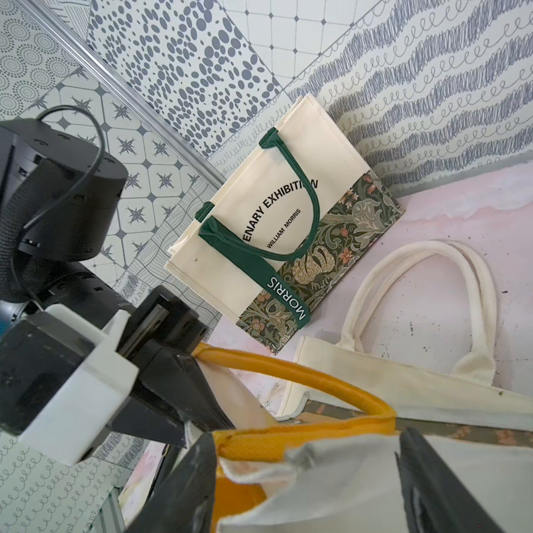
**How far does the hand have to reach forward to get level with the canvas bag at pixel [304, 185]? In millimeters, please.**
435 millimetres

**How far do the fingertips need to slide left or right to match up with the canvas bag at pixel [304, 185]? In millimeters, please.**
4 millimetres to the left

